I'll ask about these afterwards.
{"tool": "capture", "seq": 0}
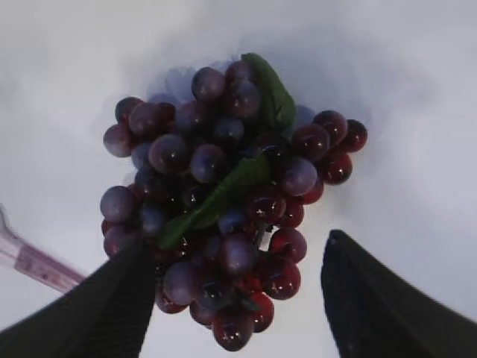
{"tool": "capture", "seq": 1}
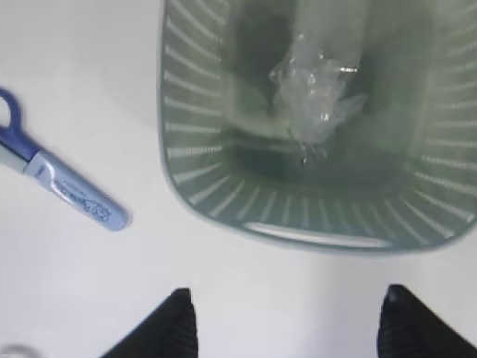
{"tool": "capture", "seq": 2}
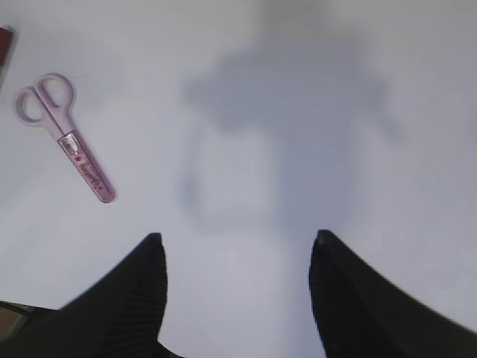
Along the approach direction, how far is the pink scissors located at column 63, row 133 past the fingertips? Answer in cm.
20.8 centimetres
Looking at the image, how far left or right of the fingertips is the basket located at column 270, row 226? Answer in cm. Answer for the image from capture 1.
0.6 centimetres to the left
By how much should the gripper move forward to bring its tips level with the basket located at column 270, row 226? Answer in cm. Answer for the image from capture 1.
9.7 centimetres
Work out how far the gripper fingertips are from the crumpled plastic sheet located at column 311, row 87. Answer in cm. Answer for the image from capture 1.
18.6 centimetres
